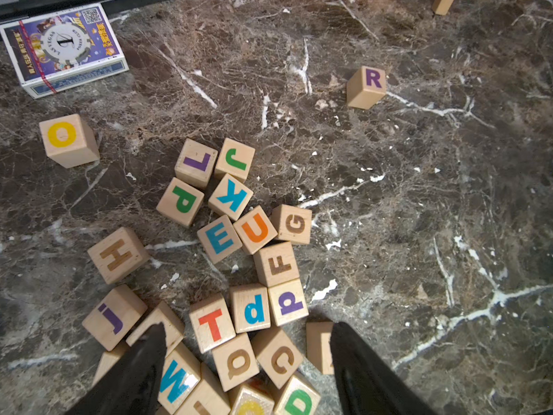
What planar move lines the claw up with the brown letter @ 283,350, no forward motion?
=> Right by 31 mm, down by 95 mm
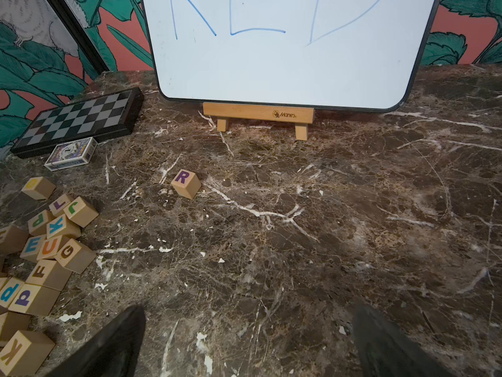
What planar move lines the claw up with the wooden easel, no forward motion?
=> Right by 81 mm, up by 44 mm
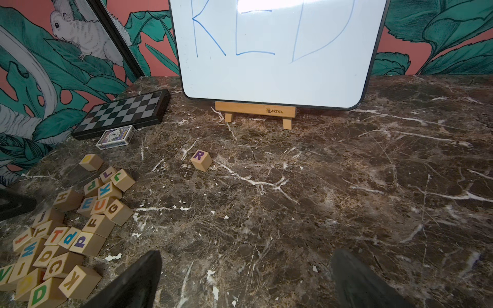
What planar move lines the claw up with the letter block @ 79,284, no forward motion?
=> Left by 240 mm, down by 175 mm
